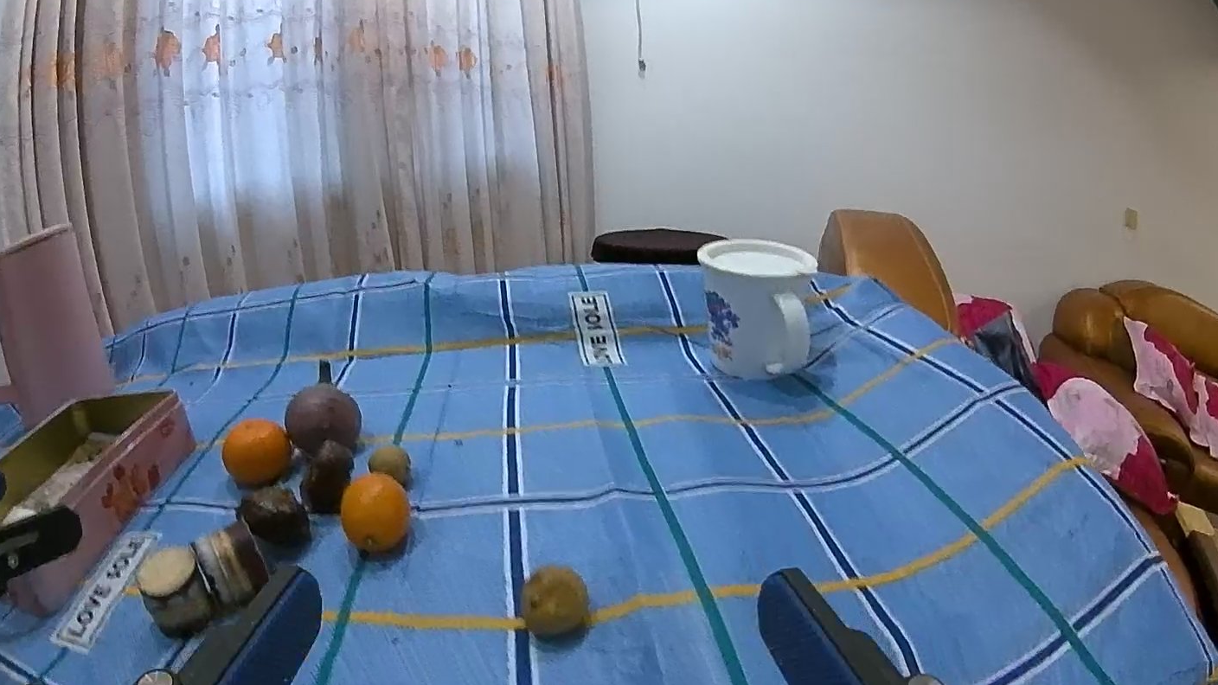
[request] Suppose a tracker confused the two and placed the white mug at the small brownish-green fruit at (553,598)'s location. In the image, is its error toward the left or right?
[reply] left
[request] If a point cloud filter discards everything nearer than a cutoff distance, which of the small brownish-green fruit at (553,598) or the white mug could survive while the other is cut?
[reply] the white mug
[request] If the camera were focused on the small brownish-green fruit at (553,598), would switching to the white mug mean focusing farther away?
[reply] yes
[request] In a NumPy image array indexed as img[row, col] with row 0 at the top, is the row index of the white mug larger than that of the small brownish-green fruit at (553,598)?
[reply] no
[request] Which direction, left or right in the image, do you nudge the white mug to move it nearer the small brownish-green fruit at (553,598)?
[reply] left
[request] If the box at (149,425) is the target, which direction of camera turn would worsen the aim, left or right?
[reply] right
